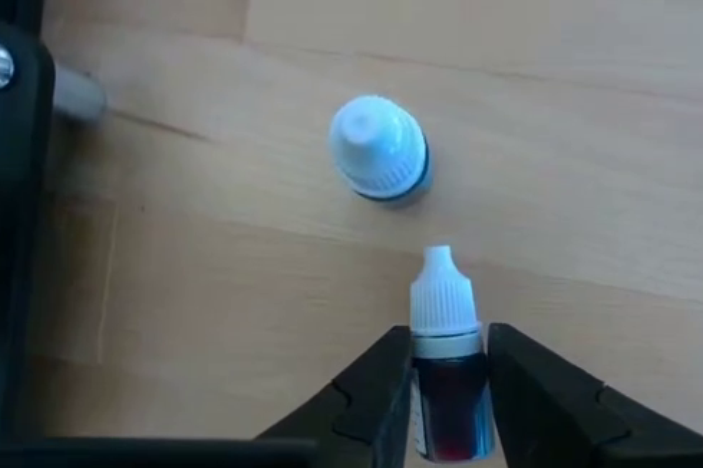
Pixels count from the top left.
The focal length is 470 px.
Depth comparison between the white cap at x=378, y=144 and the white-capped dropper bottle at x=451, y=395: which is farther? Answer in a sentence.
The white-capped dropper bottle is more distant.
How wide does the hand have to open to take the white cap at x=378, y=144? Tell me briefly.
Approximately 1.6 cm.
